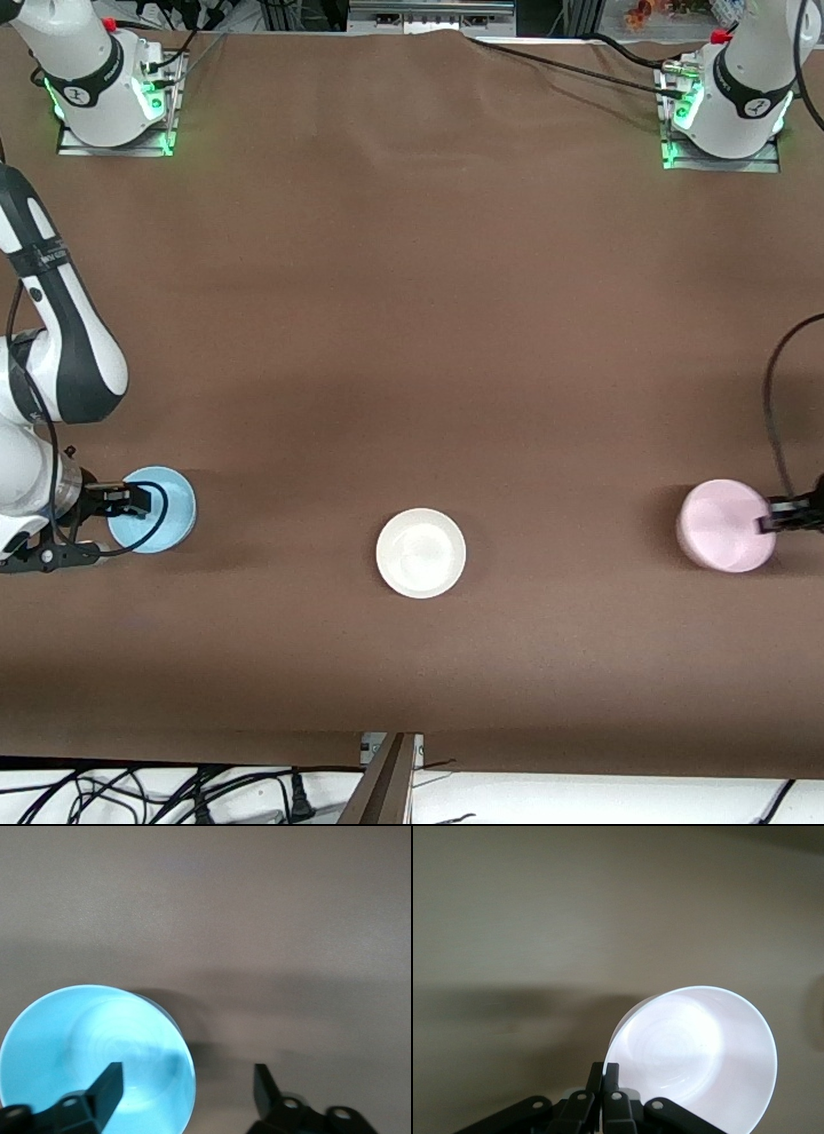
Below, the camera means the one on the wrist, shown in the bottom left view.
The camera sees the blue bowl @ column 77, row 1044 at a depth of 18cm.
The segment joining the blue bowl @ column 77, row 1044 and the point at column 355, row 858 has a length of 24cm.
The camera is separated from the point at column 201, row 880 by 18cm.
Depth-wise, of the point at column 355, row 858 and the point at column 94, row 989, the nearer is the point at column 94, row 989.
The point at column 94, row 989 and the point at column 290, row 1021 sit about 14cm from each other.
